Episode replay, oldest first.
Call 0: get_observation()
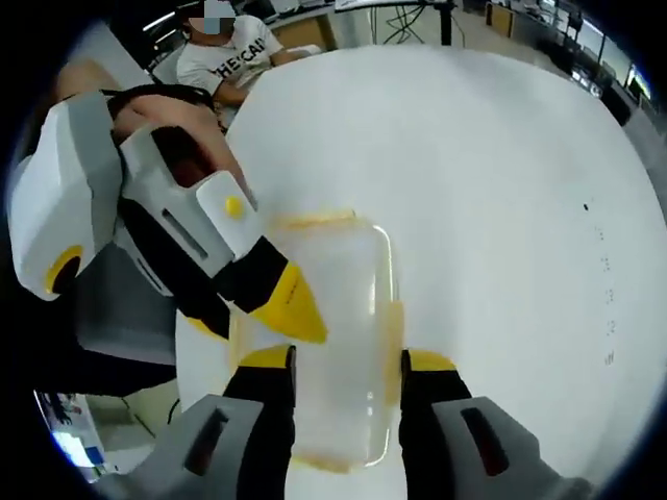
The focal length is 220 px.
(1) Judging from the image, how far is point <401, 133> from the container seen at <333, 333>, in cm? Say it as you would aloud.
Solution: twenty-five centimetres
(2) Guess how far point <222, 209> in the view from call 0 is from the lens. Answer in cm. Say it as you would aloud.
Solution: seven centimetres
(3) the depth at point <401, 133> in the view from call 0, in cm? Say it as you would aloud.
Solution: twenty-four centimetres
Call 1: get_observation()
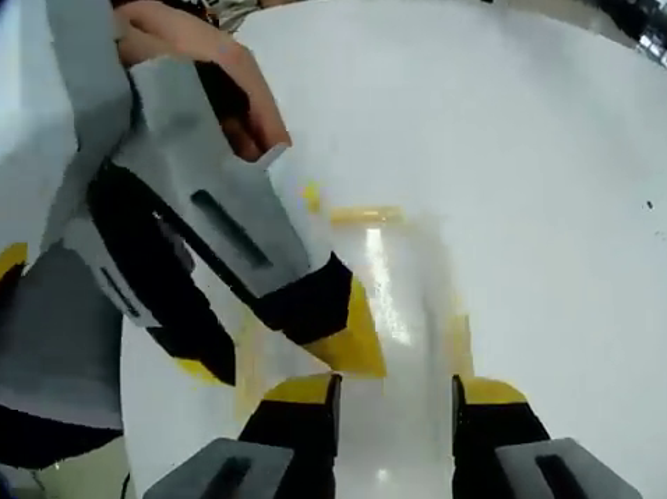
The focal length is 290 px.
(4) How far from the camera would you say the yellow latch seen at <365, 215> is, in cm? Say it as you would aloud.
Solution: twenty-four centimetres
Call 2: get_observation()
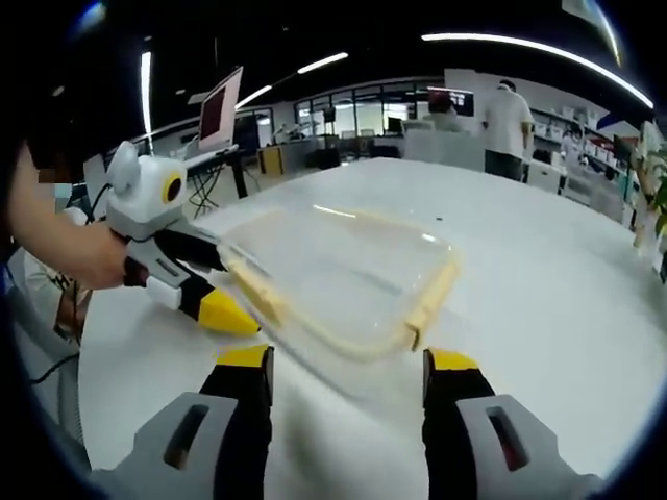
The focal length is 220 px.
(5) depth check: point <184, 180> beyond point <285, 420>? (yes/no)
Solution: yes
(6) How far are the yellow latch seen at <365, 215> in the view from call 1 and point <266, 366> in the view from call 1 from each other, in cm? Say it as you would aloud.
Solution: fourteen centimetres
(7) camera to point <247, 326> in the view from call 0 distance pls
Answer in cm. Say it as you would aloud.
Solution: twenty-two centimetres
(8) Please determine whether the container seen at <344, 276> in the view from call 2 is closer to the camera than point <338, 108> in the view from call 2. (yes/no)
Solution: yes
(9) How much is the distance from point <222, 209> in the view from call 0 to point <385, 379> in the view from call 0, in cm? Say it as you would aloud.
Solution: eighteen centimetres
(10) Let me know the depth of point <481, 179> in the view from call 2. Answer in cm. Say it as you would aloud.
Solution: fifty-nine centimetres
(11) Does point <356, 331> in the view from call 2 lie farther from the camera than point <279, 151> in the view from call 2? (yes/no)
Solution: no
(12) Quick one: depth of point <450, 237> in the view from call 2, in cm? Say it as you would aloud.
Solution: twenty-eight centimetres
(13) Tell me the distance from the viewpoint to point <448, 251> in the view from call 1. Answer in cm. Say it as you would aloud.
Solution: twenty-one centimetres
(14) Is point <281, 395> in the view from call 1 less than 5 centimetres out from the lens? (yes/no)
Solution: no
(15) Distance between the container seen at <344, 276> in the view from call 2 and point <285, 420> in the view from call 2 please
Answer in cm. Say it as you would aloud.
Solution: fourteen centimetres
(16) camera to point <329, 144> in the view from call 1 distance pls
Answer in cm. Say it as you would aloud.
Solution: twenty-seven centimetres
